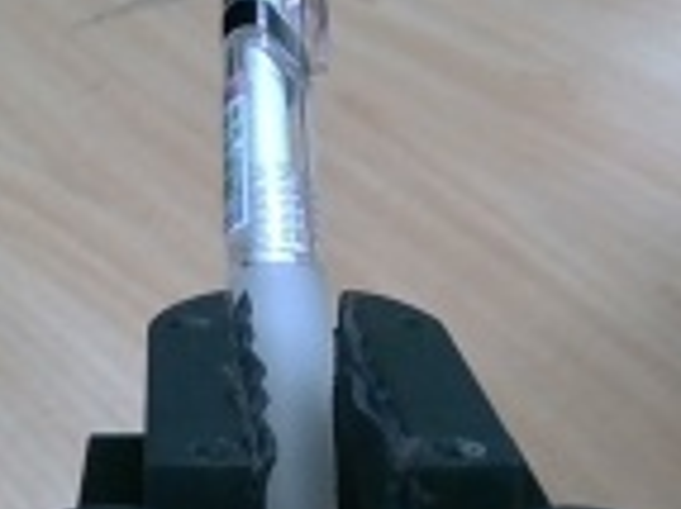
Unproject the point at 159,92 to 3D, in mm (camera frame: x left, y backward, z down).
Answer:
(59, -334, -52)

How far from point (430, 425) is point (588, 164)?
25.3 cm

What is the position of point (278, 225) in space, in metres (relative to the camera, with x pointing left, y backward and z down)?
(0.006, -0.103, -0.003)

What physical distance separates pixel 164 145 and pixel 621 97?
0.148 m

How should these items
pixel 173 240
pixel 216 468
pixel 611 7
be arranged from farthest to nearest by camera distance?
pixel 611 7 > pixel 173 240 > pixel 216 468

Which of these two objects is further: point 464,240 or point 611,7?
point 611,7

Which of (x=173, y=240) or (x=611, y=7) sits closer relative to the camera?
(x=173, y=240)

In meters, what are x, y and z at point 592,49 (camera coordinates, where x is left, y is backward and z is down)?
(-0.084, -0.371, -0.069)

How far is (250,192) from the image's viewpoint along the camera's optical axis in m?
0.107

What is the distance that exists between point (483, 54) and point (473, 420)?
295 millimetres

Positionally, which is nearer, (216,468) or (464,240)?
(216,468)

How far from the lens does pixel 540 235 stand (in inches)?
11.62

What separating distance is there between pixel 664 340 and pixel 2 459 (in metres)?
0.164

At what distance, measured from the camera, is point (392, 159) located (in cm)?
31.6

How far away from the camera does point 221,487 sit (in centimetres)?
7.4

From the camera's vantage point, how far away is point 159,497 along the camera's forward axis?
0.242ft

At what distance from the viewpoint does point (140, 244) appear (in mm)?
279

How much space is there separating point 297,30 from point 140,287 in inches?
5.72

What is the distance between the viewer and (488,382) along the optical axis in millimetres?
254

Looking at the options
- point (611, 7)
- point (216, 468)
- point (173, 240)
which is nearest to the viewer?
point (216, 468)

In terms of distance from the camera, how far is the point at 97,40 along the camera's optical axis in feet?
1.162

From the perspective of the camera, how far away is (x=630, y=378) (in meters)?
0.259

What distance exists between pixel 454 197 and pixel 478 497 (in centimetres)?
23.3
